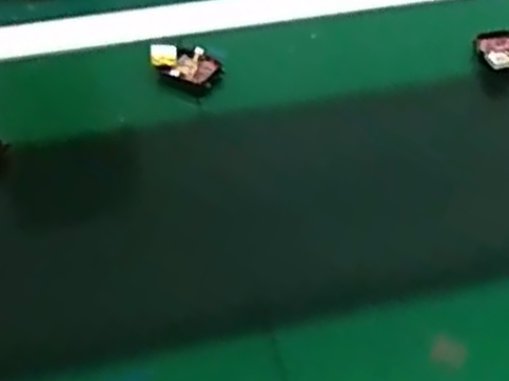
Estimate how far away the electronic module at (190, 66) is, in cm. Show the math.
Edge pixels: (151, 62), (222, 69)
True span: about 5.7 cm
Span in the image = sqrt((222 - 151)^2 + (69 - 62)^2) = 71 px
Focal length: about 810 px
Depth = focal length * true span / span in the image = 810 * 5.7 / 71 = 65.0 cm
